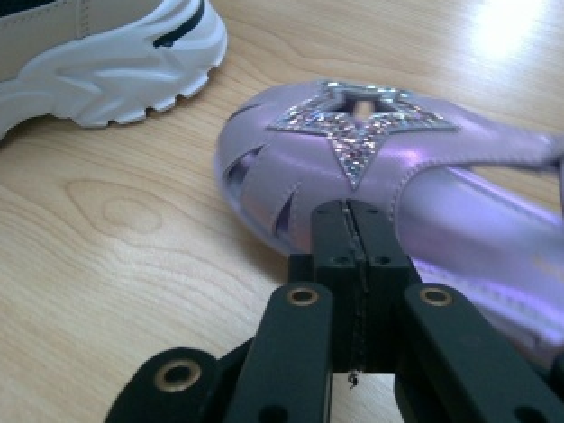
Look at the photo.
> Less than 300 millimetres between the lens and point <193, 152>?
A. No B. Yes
B
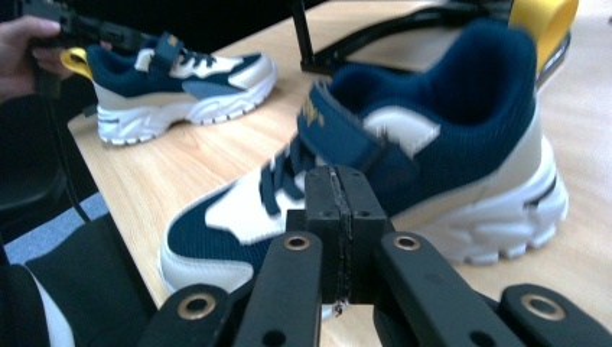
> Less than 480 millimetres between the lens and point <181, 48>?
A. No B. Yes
B
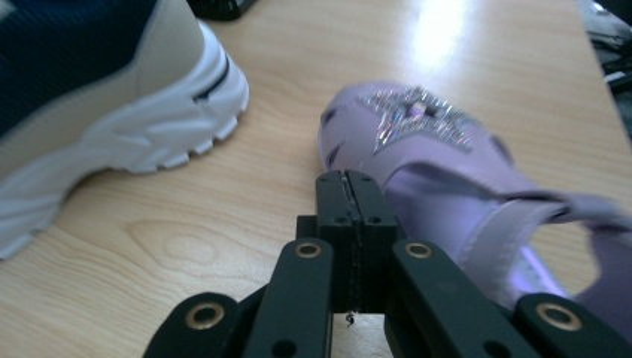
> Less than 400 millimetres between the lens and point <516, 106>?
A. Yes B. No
A
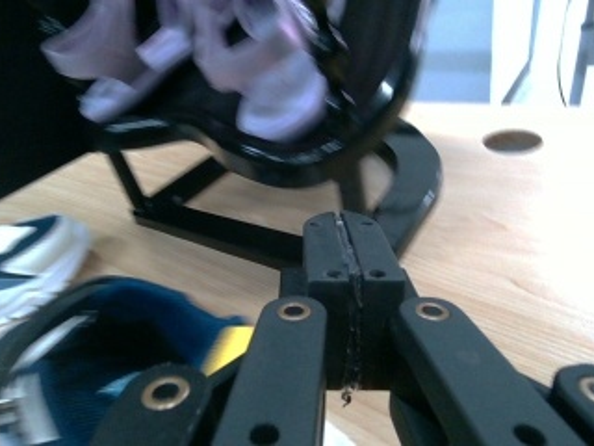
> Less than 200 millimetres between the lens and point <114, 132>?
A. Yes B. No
B
